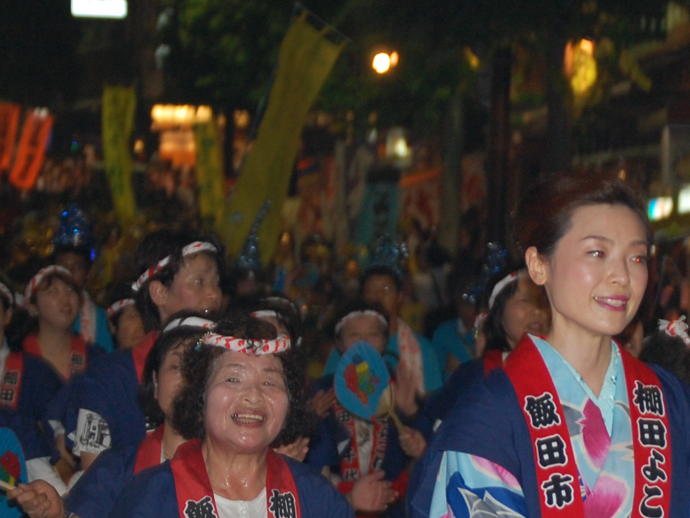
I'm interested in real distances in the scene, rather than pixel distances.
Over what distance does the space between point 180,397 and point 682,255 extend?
13181 mm

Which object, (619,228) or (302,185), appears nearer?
(619,228)

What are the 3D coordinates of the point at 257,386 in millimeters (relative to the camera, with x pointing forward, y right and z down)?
(4058, -208, 303)

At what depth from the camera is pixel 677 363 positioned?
18.2 ft

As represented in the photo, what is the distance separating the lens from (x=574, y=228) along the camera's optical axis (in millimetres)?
3400

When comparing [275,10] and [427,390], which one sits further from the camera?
[275,10]

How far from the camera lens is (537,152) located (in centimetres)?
3682

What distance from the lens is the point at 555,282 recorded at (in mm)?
3431

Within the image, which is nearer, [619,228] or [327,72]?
[619,228]

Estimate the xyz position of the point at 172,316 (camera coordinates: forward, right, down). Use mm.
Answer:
(5333, -533, 180)

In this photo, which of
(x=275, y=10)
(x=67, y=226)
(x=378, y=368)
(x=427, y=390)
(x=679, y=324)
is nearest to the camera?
(x=679, y=324)

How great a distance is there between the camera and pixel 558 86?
20.2 metres

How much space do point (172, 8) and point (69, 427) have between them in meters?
43.7

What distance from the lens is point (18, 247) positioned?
21.3 metres

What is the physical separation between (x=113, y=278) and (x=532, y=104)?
17.5 m

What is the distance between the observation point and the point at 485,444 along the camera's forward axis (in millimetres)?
3298

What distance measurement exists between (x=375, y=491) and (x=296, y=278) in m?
15.8

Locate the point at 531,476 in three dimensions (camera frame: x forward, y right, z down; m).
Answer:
(3.28, 0.36, 0.42)

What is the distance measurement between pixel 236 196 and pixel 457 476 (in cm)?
984

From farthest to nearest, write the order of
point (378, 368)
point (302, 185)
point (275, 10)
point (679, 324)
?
point (302, 185) → point (275, 10) → point (378, 368) → point (679, 324)

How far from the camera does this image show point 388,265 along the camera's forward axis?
12862mm

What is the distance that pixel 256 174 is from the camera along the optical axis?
1309 cm

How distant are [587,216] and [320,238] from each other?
72.7ft
